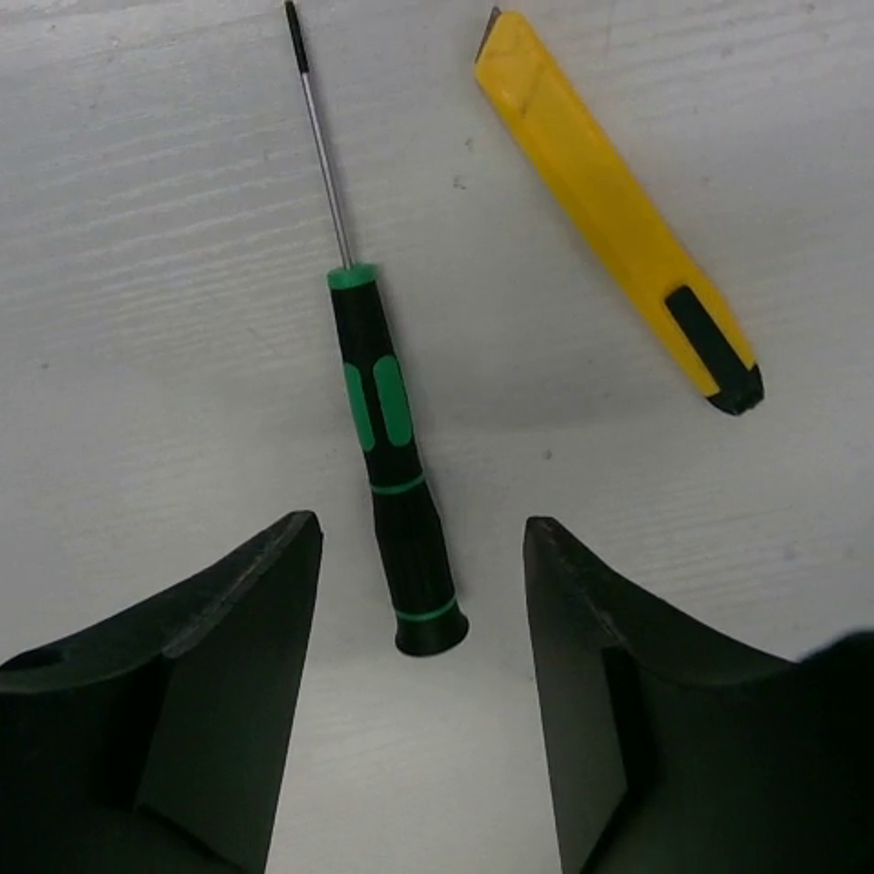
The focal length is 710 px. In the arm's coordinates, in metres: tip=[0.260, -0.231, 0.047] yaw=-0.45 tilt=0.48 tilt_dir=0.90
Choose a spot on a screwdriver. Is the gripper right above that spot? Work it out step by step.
Screwdriver: pixel (410, 541)
Spot straight below the gripper: (414, 492)
Error right in the picture ≈ -0.002 m
Error up in the picture ≈ -0.013 m
Picture right, in the arm's axes = (cos(yaw), sin(yaw)) = (cos(-0.45), sin(-0.45)) = (0.900, -0.435)
Picture up, in the arm's axes = (-sin(yaw), cos(yaw)) = (0.435, 0.900)
Move = error right × picture right + error up × picture up = -0.002 × (0.900, -0.435) + (-0.013) × (0.435, 0.900) = (-0.007, -0.011) m
Goal = tip + move = (0.260, -0.231) + (-0.007, -0.011) = (0.253, -0.242) m
Distance to move = √((-0.007)² + (-0.011)²) = 0.013 m
Lined up (within 0.02 m)? 0.013 < 0.02, so yes
